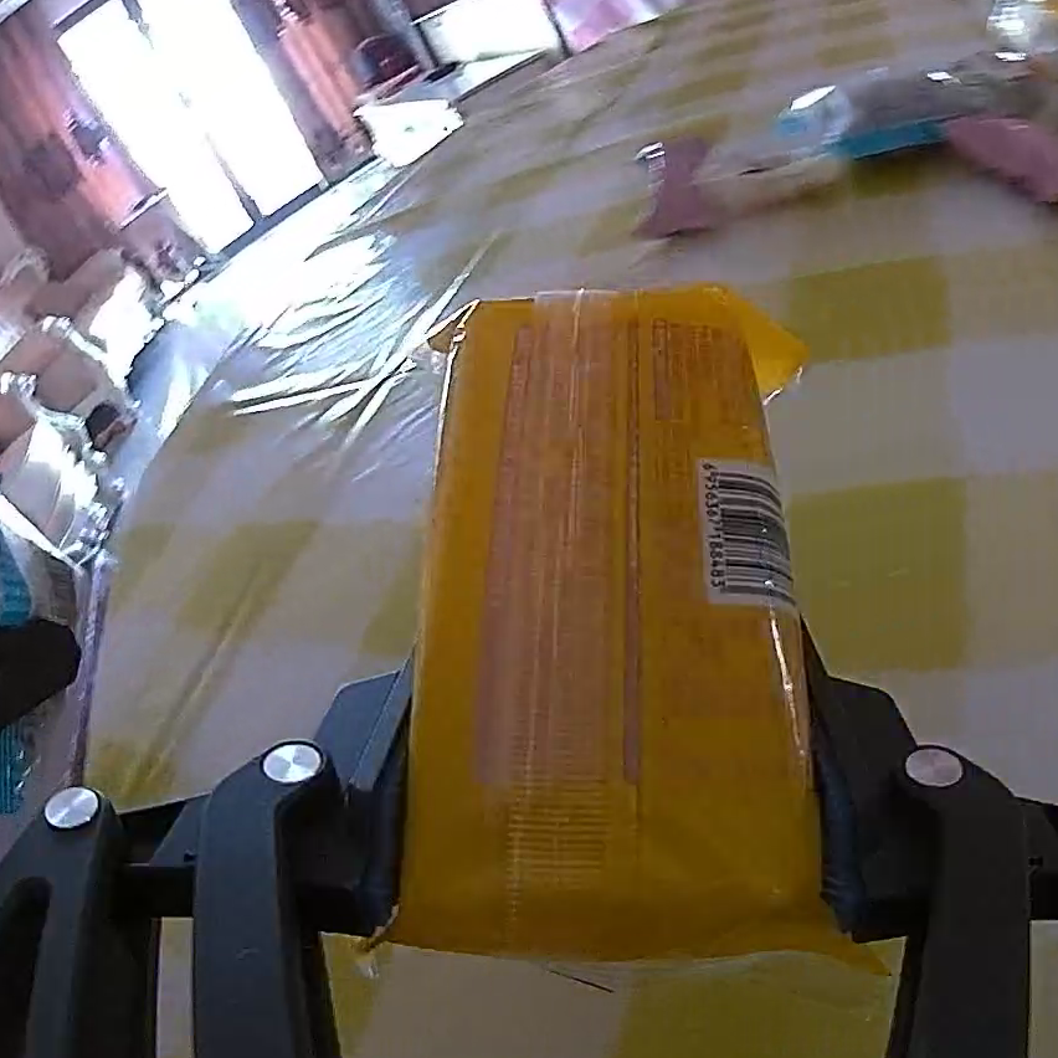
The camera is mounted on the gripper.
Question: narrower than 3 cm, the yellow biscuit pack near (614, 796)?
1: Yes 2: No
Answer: 2: No

